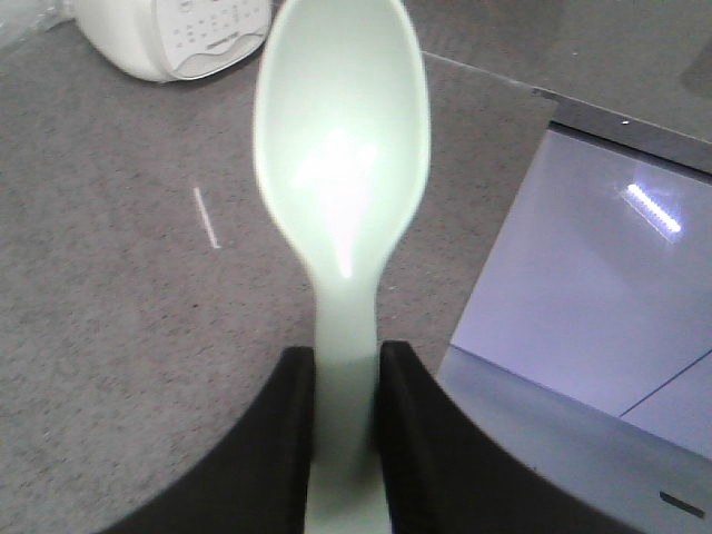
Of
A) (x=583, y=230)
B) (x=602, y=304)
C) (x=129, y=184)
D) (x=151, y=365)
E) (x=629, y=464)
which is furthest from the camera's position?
(x=629, y=464)

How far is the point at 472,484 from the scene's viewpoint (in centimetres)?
6.9

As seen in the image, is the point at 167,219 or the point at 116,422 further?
the point at 167,219

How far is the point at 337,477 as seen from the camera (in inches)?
4.32

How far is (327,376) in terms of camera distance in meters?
0.118

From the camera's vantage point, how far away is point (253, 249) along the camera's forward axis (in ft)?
1.755

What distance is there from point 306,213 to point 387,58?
0.045m

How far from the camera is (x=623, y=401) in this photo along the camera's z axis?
1053mm

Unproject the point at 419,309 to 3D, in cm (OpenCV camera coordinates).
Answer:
(7.0, 6.0, 50.1)

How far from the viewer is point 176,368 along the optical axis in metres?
0.459

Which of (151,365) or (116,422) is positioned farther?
(151,365)

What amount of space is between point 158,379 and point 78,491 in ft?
0.309

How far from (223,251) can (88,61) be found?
0.349 meters

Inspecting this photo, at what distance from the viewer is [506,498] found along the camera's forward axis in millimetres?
65

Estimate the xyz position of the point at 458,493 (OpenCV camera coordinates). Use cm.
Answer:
(1.4, 3.0, 6.6)

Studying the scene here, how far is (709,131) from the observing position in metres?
0.652

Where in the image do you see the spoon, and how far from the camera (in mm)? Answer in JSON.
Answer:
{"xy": [339, 144], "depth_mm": 141}

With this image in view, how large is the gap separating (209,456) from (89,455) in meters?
0.397
